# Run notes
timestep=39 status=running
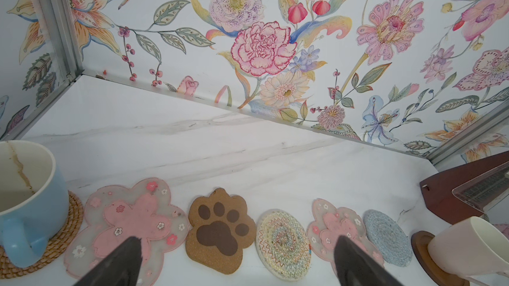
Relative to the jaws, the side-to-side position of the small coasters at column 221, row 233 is 0.9 inches to the left.
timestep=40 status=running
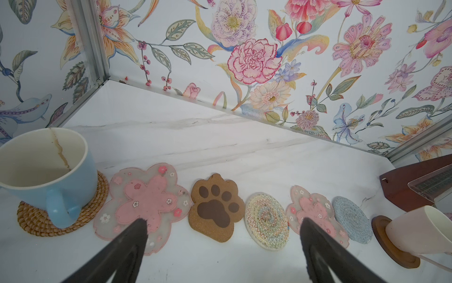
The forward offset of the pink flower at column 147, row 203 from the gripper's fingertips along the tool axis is 5.9 inches.
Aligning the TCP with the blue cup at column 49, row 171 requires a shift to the left.
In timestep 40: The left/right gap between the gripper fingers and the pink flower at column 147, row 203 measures 5.4 inches to the left.
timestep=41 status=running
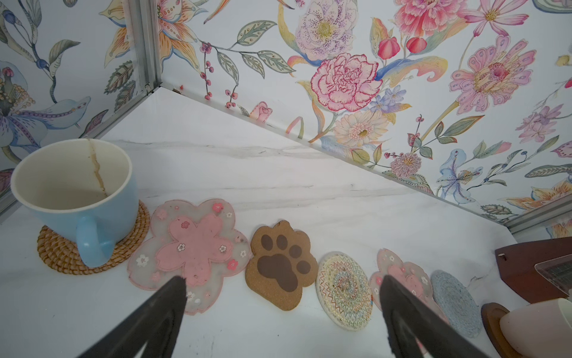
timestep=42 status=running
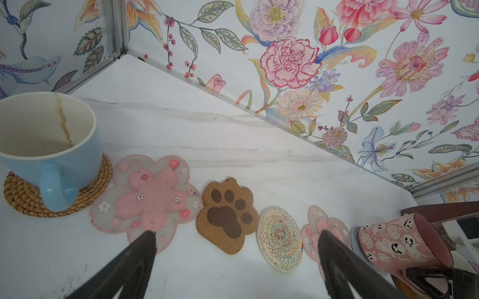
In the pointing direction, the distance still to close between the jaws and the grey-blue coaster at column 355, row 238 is 7.9 inches.
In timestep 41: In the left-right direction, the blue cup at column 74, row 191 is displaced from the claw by 9.5 inches to the left.
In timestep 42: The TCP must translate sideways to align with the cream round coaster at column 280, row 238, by 3.4 inches to the right.
